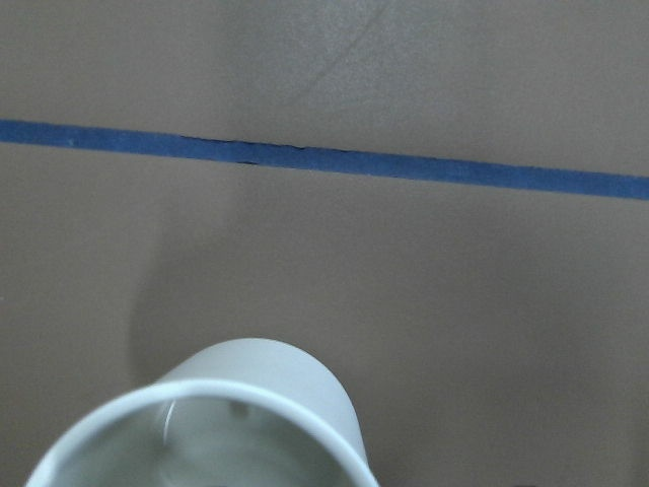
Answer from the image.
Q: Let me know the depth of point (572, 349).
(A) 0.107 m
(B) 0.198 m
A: B
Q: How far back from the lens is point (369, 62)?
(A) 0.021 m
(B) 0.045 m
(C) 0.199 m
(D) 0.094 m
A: C
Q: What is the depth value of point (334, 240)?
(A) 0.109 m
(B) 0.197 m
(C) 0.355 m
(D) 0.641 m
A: B
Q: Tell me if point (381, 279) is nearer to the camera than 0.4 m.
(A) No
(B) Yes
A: B
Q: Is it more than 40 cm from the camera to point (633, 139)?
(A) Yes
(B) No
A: B
